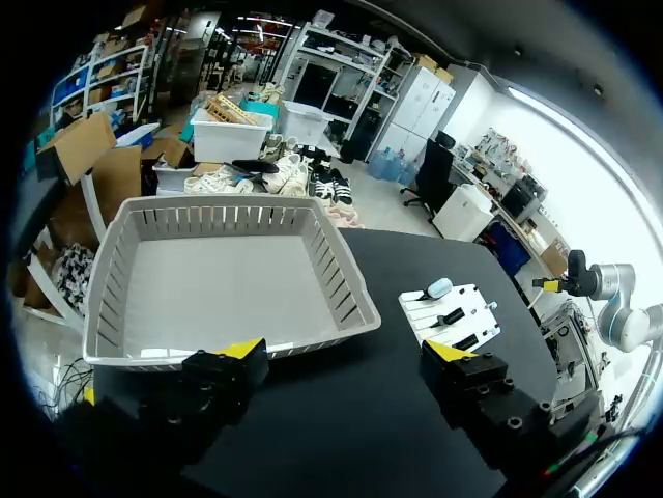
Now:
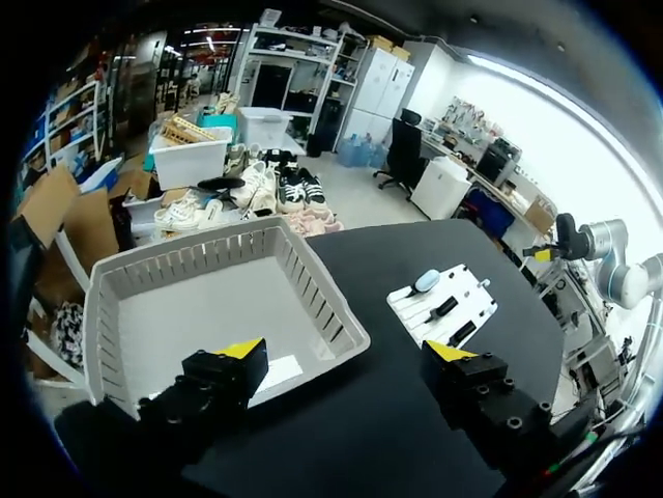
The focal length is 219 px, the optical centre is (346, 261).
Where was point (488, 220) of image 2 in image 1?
[504, 256]
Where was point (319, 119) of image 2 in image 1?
[356, 127]
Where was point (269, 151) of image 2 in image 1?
[305, 147]
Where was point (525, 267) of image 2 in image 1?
[532, 308]
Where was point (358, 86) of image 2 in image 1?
[399, 101]
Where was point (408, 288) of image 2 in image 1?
[420, 292]
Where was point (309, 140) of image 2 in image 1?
[343, 145]
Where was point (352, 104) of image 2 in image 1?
[391, 118]
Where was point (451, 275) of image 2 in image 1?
[461, 291]
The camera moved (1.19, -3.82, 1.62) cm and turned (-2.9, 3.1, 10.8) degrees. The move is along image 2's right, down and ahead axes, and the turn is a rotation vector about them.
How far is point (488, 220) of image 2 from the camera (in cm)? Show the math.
Same point in image 1: (504, 256)
Lens distortion: too large to triangulate
Depth ≈ 248.9 cm
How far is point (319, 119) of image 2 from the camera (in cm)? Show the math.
Same point in image 1: (356, 127)
Lens distortion: too large to triangulate
Depth ≈ 268.0 cm
